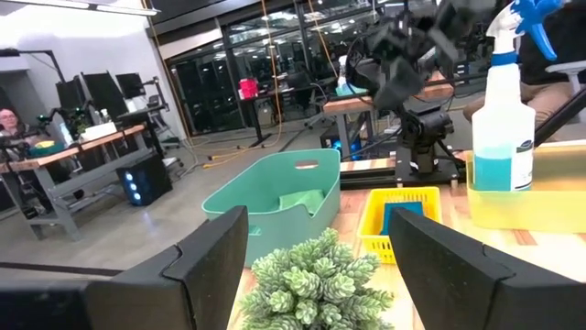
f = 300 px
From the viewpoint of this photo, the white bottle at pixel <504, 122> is 43.1 cm away.
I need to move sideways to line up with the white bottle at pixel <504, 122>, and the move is 29.6 cm right.
